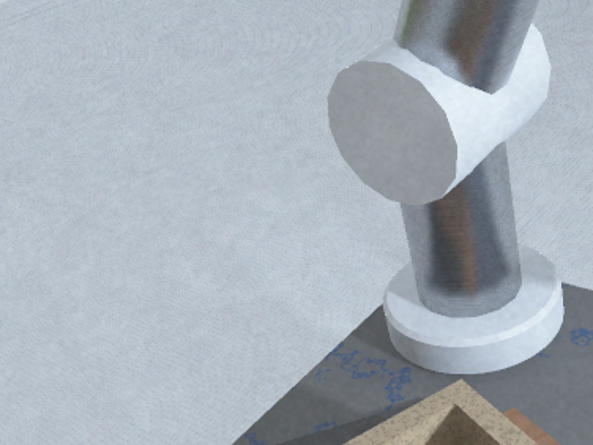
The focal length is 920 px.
Verify: point (497,398) has smaller depth from the camera than point (213,283). yes
I need to know: is point (538,349) over 30 centimetres from the camera? yes
Which of these two is further from the camera: point (223,215), point (402,338)? point (223,215)
Point (540,418) is how far from the camera? approximately 63.7 centimetres
Point (213,283) and point (223,215): distance? approximately 31.7 centimetres
Work out how far point (350,294) is from the camera's viewpoint. approximately 200.9 centimetres
